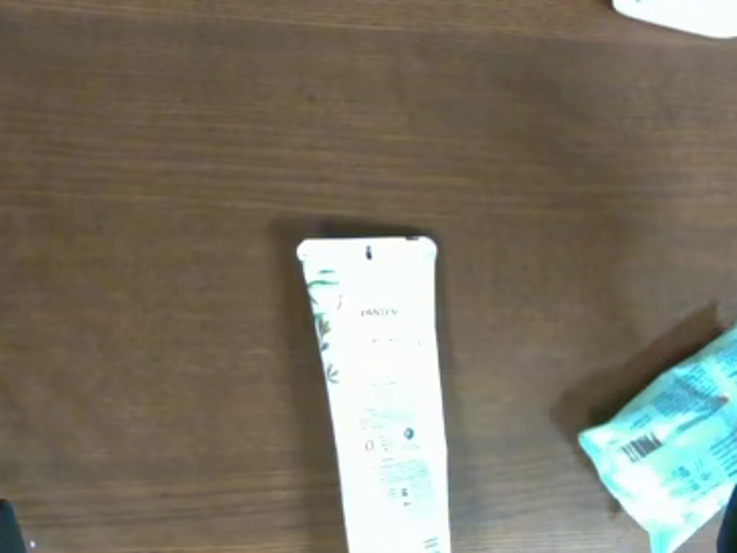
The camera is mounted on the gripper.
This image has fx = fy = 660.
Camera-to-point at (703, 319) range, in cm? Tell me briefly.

Somewhere near 39.0 cm.

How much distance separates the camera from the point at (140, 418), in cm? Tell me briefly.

Close to 33.8 cm.

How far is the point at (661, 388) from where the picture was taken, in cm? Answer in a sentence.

The camera is 36.8 cm from the point at (661, 388).

